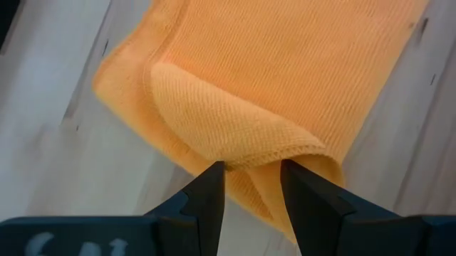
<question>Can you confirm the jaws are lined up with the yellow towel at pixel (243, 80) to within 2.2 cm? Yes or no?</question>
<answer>no</answer>
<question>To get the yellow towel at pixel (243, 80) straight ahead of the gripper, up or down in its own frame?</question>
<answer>Go up.</answer>
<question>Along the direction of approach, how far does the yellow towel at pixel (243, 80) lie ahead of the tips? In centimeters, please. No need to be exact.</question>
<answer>5 cm more.</answer>
